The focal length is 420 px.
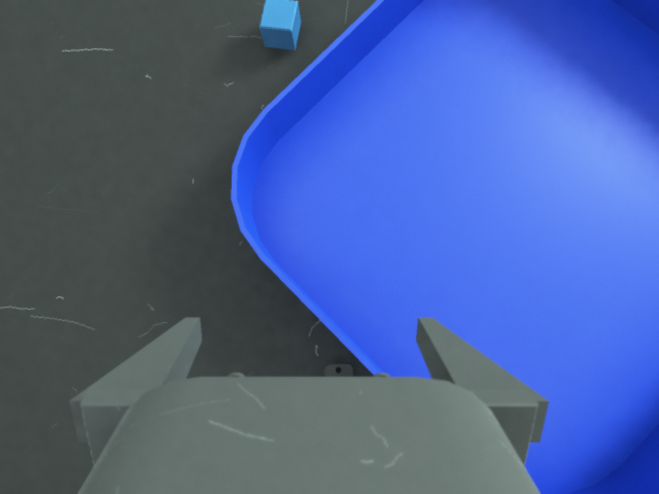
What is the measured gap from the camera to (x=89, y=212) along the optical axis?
11.98 inches

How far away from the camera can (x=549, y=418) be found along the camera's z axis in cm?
27.1

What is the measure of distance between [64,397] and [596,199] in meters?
0.39

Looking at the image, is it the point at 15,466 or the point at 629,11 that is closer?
the point at 15,466

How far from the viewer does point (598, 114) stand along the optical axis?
0.30 m

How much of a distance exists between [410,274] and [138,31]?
0.930 ft

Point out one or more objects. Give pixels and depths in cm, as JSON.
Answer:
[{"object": "cube", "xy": [280, 24], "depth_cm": 29.6}, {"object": "tray", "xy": [529, 214], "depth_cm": 29.1}]

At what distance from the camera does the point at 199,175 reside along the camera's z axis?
30.6 centimetres

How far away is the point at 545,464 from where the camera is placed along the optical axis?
26.7 centimetres

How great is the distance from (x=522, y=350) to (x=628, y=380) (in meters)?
0.07

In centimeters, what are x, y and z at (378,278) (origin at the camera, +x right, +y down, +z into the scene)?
(3.3, 2.1, 28.8)

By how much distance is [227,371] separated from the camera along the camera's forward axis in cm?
28.4

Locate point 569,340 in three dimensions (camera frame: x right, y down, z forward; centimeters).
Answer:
(15.4, 6.0, 27.8)

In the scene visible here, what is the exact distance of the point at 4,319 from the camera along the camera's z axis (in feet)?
0.96

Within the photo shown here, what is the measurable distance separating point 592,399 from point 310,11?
1.099ft

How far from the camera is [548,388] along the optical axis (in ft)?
0.90
